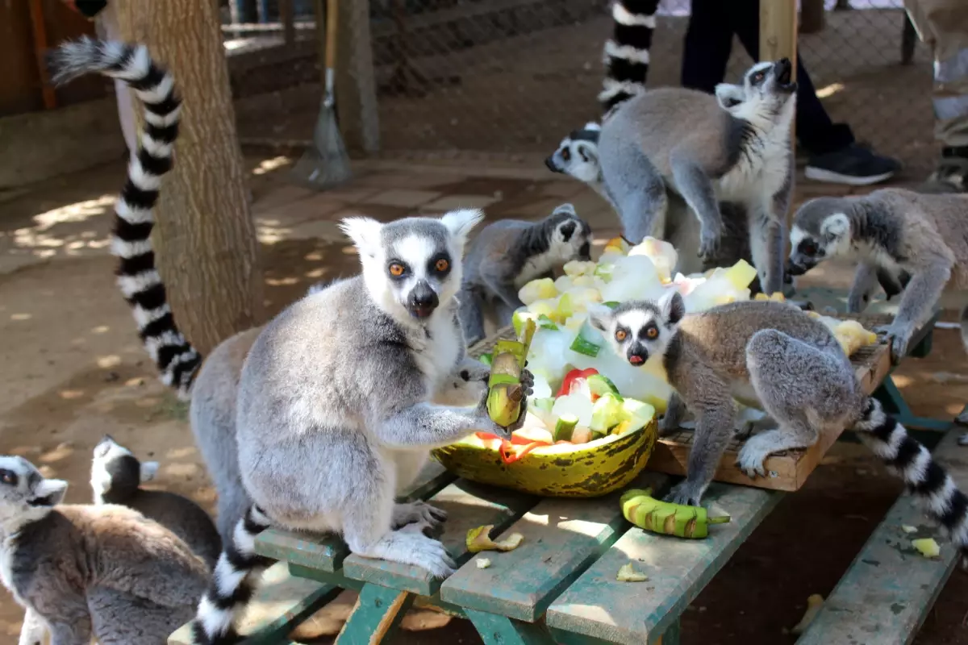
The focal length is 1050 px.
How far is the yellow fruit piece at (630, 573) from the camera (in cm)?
240.0
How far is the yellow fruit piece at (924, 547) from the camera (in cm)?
311.7
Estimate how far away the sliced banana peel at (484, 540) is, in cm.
259.4
